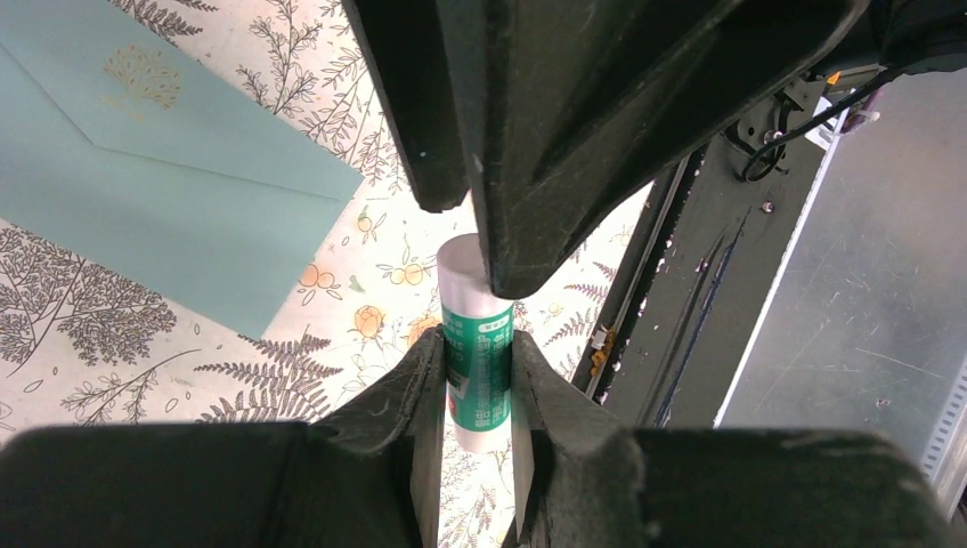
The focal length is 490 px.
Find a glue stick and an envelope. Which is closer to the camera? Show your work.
Glue stick: pixel (478, 314), depth ≈ 11.9 cm
Envelope: pixel (159, 176), depth ≈ 24.2 cm
Comparison: 11.9 < 24.2
Closer: glue stick
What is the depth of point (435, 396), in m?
0.109
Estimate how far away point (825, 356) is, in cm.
45.7
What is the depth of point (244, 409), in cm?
27.7
